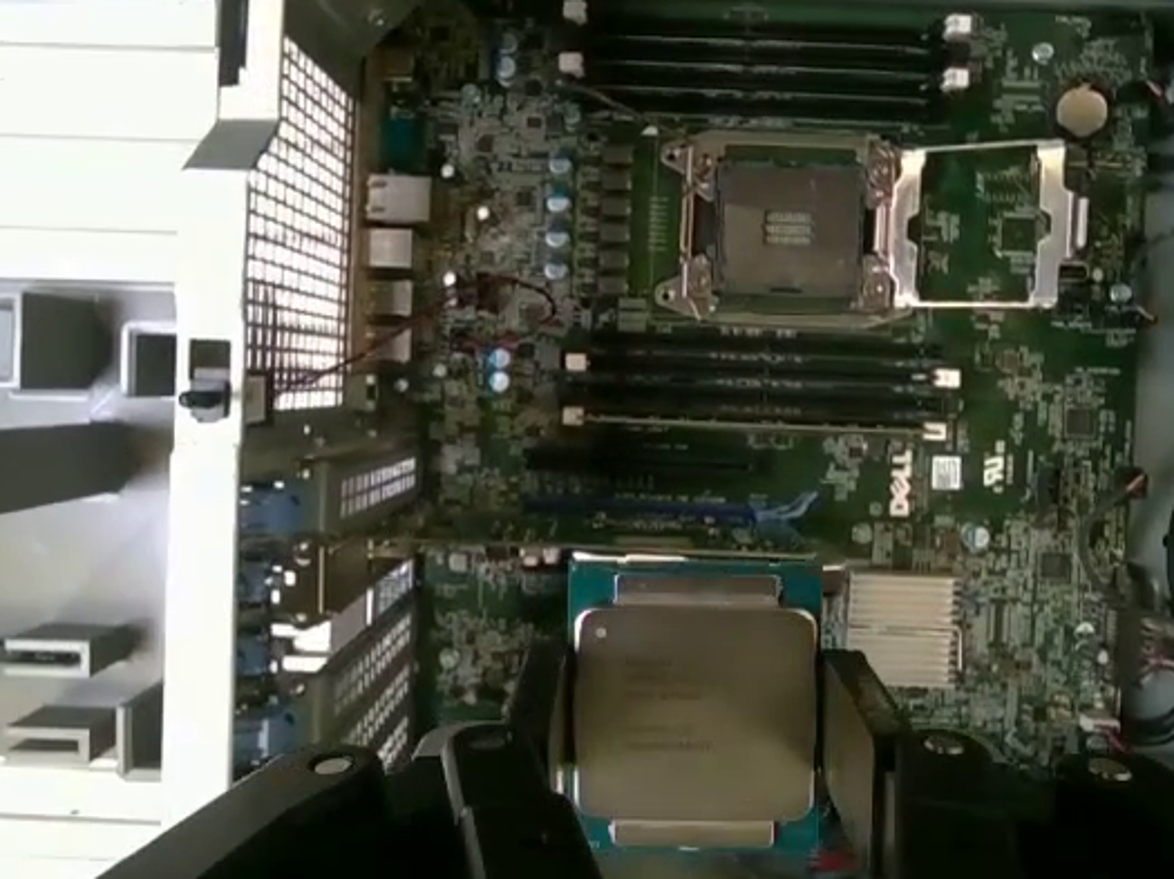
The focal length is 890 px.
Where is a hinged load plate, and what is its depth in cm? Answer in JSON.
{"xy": [989, 224], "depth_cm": 35.2}
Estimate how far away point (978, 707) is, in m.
0.36
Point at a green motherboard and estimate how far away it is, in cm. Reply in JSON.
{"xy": [584, 220], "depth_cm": 35.4}
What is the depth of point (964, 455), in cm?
35.4
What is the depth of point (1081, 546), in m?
0.35
